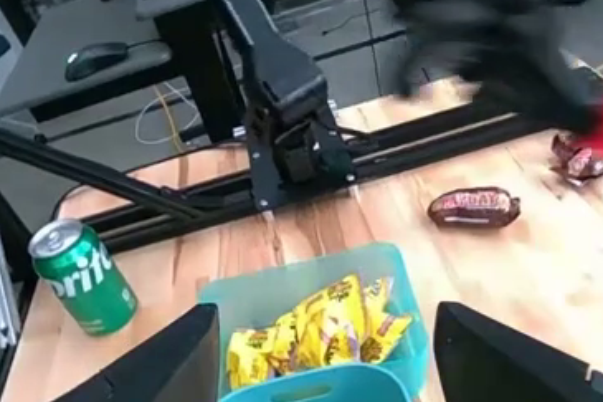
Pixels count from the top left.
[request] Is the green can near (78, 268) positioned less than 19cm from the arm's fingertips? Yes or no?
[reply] no
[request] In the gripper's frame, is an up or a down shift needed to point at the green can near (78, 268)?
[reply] down
